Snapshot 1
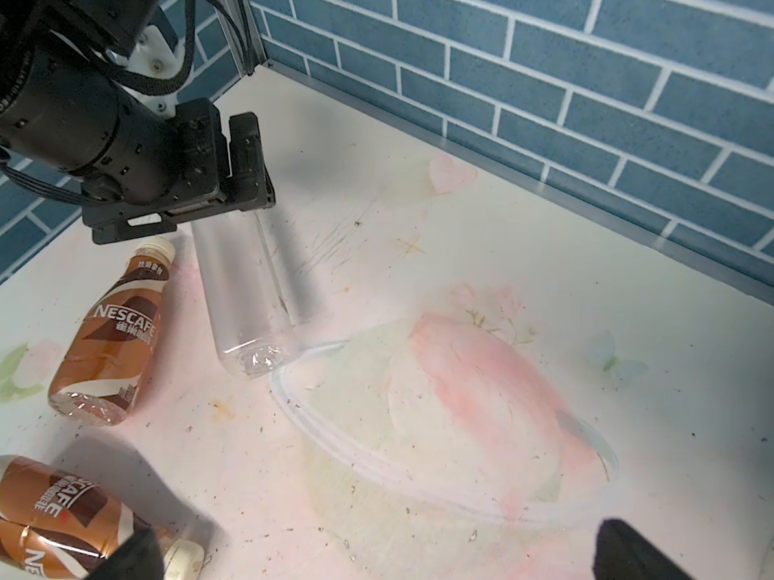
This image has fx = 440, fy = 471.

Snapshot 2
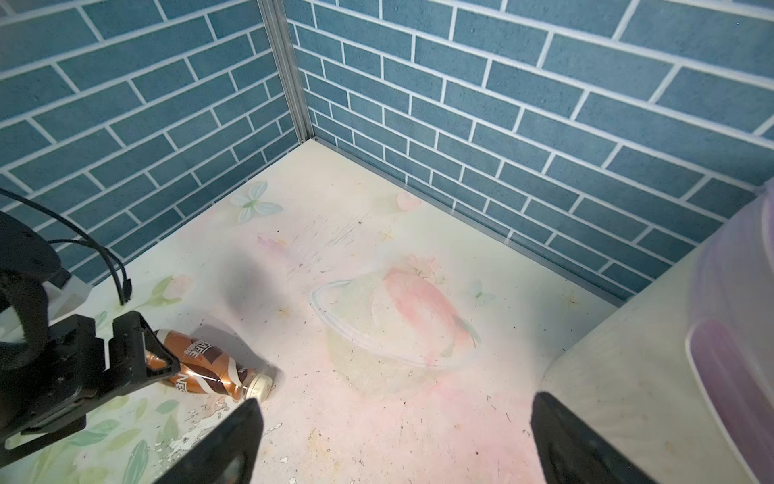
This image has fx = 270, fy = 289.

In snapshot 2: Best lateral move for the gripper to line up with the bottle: left.
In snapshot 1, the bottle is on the left.
